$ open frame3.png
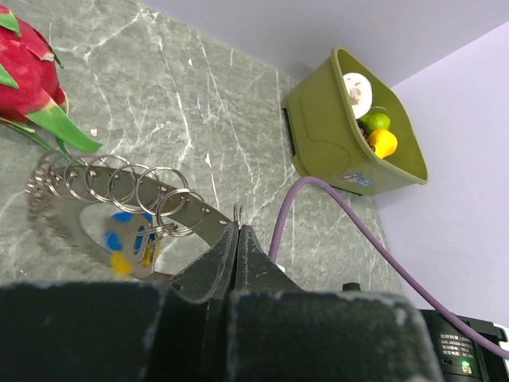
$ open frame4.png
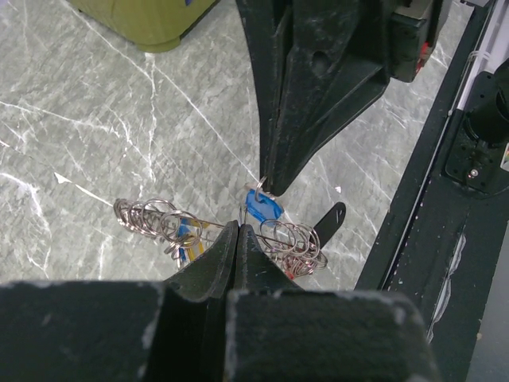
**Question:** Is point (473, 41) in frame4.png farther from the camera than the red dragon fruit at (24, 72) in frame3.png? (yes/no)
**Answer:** Yes

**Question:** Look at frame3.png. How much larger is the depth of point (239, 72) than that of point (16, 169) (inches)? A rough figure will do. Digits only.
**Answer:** 14

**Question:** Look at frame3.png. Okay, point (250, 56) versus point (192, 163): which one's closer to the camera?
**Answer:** point (192, 163)

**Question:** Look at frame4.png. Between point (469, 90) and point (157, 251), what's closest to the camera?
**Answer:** point (157, 251)

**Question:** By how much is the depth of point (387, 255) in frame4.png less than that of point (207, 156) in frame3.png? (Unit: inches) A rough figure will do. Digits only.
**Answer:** 4

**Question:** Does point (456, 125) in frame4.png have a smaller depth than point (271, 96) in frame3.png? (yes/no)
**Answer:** Yes

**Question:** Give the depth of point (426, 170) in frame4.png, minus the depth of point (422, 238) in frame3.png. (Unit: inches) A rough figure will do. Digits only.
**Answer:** -17

